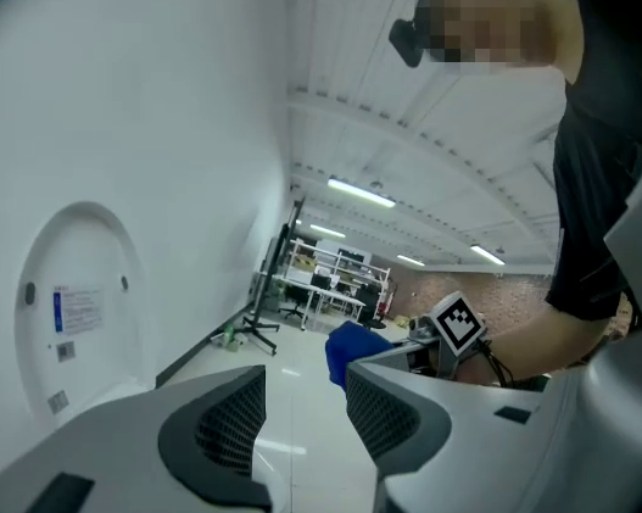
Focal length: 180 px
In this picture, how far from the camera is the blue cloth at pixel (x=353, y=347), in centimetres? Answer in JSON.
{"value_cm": 23.7}
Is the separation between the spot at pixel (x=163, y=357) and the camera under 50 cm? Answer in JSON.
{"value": false}
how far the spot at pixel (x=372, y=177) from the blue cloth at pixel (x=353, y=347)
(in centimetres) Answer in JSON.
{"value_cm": 362.5}
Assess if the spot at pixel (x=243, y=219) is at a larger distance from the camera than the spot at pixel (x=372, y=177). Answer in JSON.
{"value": false}
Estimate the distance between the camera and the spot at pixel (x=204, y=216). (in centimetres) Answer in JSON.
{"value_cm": 105.8}
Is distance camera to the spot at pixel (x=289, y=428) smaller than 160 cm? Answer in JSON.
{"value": true}
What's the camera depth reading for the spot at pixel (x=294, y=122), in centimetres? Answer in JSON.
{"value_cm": 237.9}
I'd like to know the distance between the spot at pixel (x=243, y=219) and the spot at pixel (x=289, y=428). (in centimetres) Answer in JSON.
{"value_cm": 190.2}
